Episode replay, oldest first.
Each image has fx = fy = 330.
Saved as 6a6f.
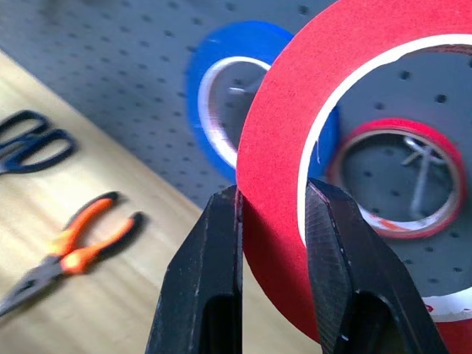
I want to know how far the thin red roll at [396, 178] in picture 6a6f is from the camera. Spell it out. Twenty-three centimetres.
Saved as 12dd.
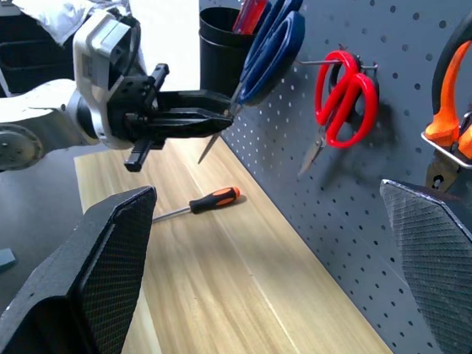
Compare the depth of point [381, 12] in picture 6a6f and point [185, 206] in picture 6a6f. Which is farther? Point [185, 206] in picture 6a6f.
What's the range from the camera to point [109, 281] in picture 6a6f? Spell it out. Thirty-one centimetres.
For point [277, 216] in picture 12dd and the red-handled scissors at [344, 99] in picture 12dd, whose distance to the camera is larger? Point [277, 216] in picture 12dd.
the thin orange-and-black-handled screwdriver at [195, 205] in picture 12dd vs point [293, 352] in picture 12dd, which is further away The thin orange-and-black-handled screwdriver at [195, 205] in picture 12dd.
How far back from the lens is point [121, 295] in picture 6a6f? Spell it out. Thirty-one centimetres.
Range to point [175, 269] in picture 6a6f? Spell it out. Seven centimetres.
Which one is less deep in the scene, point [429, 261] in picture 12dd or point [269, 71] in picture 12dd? Point [429, 261] in picture 12dd.
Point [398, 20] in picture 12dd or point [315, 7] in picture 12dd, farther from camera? Point [315, 7] in picture 12dd.
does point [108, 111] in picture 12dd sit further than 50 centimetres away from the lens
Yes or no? No.
